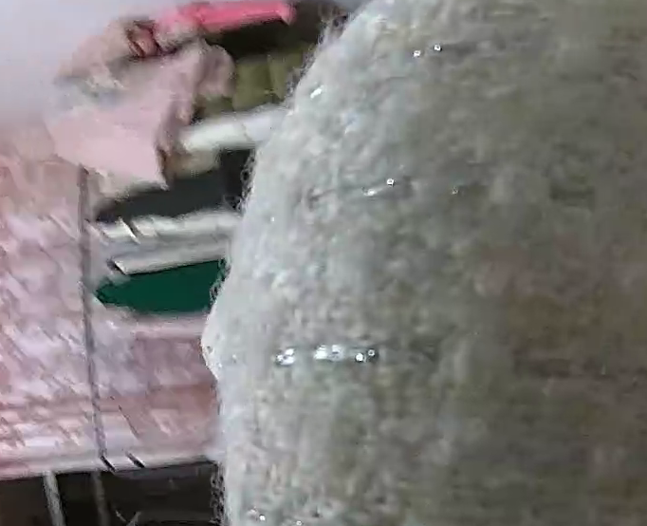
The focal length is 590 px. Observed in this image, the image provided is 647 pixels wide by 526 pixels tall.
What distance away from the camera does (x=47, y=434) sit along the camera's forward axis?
2.299 metres

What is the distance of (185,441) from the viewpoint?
222.0 centimetres

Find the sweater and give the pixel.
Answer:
(510,393)

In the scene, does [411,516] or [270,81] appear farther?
[270,81]

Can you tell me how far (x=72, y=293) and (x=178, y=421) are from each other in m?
0.704

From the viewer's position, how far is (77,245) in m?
2.314

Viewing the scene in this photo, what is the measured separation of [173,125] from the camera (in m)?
1.819

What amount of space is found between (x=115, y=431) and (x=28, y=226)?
3.186 ft

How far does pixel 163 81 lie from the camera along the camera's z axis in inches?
72.41

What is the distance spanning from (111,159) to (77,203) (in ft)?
1.308

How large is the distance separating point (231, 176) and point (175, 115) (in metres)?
0.292

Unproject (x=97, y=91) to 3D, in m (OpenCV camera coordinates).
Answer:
(-0.839, -0.641, 1.947)

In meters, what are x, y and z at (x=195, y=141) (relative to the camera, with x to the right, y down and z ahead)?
(-0.410, -0.386, 1.786)

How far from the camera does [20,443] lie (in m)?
2.315

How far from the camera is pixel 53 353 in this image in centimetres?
230.7

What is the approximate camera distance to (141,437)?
7.336 feet
